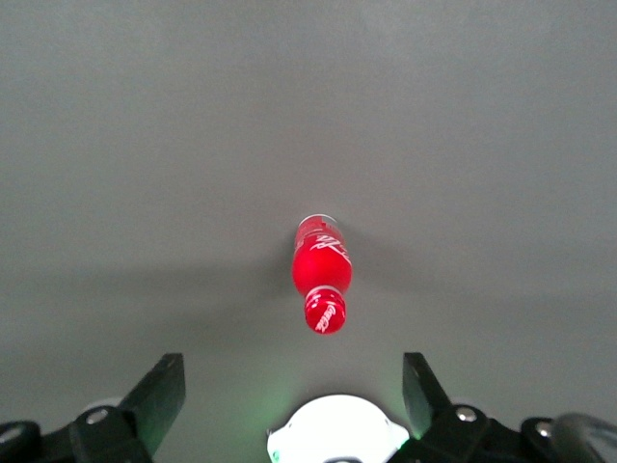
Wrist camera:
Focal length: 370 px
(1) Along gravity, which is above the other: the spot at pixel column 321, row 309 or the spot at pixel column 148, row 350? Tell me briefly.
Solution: The spot at pixel column 321, row 309 is higher.
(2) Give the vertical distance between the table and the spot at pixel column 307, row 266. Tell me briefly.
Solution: Its height is 0.125 m.
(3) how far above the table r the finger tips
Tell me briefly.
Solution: I'd estimate 0.267 m.
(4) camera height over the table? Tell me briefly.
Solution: It's 0.401 m up.
